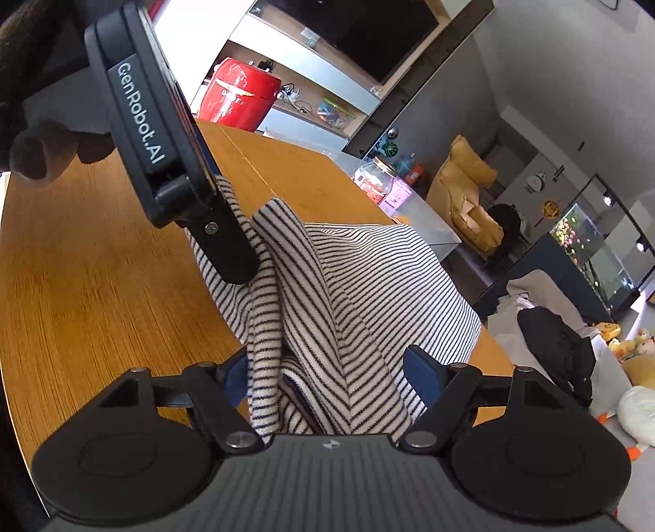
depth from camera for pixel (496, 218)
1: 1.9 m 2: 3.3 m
2
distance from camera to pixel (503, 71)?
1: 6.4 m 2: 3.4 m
2
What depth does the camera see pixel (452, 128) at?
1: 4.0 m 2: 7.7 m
1
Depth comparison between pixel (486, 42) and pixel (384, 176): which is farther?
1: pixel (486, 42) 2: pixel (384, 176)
1
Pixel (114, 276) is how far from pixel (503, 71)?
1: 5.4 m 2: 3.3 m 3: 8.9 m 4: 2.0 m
1
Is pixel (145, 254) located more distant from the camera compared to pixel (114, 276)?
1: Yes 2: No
1
